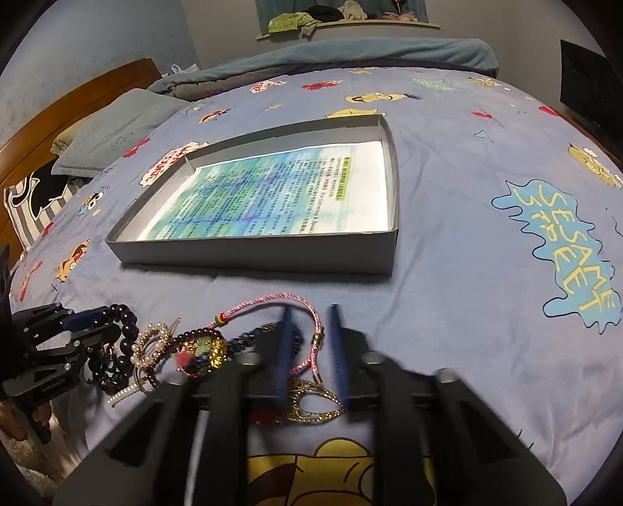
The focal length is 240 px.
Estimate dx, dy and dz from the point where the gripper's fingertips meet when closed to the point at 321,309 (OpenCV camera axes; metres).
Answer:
(0.006, -0.006, 0.001)

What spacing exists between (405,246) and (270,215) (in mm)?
115

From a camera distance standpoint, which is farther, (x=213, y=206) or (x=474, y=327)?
(x=213, y=206)

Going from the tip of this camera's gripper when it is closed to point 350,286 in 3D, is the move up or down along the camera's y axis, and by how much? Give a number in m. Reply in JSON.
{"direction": "up", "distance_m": 0.018}

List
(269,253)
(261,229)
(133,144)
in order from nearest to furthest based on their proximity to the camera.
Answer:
1. (269,253)
2. (261,229)
3. (133,144)

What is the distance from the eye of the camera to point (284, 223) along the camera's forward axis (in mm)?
192

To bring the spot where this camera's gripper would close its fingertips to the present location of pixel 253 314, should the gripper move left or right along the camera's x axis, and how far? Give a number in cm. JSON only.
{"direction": "left", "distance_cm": 3.4}

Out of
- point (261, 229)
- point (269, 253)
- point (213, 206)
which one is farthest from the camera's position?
point (213, 206)

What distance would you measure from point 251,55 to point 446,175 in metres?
2.398

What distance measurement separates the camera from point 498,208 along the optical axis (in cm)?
14.9

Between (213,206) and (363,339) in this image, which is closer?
(363,339)

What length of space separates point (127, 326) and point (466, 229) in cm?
27.1

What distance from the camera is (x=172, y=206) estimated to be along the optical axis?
273 mm

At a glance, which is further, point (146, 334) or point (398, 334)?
point (146, 334)

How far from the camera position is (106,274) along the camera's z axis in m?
0.220

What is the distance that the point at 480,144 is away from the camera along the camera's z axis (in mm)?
216

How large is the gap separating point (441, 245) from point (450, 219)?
2.9 centimetres

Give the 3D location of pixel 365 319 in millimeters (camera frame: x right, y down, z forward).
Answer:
(30, 34, 121)

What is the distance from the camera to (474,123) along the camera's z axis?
0.851ft

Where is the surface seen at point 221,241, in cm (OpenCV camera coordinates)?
(-5.4, -0.8, 14.1)

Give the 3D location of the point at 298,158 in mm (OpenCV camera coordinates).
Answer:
(-12, -112, 261)

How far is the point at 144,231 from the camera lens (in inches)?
10.03

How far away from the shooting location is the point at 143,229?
25.6cm

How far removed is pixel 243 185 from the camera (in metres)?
0.254

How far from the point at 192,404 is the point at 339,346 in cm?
6.0

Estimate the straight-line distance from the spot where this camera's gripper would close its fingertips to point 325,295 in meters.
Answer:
0.017

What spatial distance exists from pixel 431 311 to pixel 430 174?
138 millimetres
